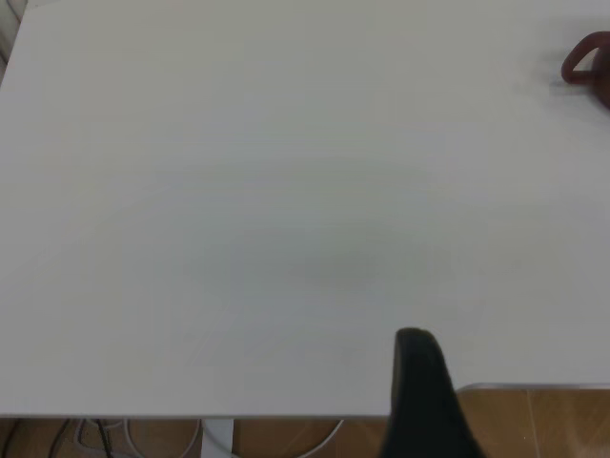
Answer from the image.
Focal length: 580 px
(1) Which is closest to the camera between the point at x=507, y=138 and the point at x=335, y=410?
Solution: the point at x=335, y=410
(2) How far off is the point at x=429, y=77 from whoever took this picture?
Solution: 59.6cm
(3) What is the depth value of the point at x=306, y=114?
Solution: 57.7cm
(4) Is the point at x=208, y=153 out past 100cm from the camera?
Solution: no
